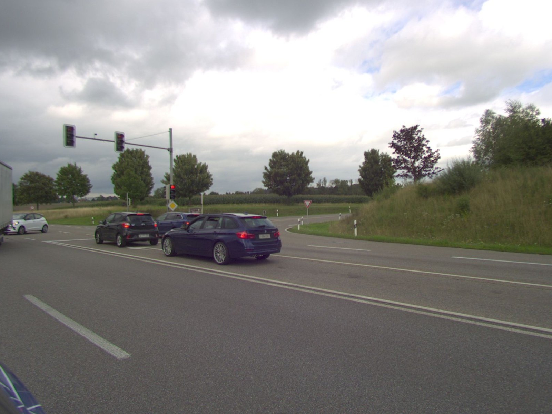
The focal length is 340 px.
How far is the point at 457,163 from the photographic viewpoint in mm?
23364

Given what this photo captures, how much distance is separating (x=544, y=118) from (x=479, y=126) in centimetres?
1506

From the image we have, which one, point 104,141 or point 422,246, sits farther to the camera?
point 104,141

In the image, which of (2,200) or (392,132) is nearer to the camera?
(2,200)

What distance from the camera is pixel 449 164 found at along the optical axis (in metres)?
23.6

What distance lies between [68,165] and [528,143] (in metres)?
74.0

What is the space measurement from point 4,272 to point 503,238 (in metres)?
19.7

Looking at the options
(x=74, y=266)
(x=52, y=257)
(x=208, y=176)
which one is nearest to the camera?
(x=74, y=266)

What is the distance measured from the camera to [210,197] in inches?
2993

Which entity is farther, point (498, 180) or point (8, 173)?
point (498, 180)

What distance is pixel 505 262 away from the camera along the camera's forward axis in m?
9.98

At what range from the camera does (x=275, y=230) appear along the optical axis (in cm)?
988

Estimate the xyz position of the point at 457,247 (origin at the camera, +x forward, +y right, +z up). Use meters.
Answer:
(14.87, 7.89, -1.73)

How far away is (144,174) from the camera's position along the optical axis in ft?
241

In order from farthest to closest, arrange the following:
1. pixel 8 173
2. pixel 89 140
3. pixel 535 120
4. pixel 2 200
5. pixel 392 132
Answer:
pixel 392 132 → pixel 535 120 → pixel 89 140 → pixel 8 173 → pixel 2 200

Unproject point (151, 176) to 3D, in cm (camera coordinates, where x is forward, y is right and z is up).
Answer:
(7678, -2768, 660)

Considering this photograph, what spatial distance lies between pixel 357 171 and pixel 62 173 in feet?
189

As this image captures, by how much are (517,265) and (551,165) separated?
18.1 metres

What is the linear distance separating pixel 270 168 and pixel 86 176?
37.4 meters

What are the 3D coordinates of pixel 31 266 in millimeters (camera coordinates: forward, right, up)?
(9803, -6910, -1627)

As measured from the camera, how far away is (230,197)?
7411 cm

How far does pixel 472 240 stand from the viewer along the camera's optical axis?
17.5 meters

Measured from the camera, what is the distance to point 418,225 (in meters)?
21.6
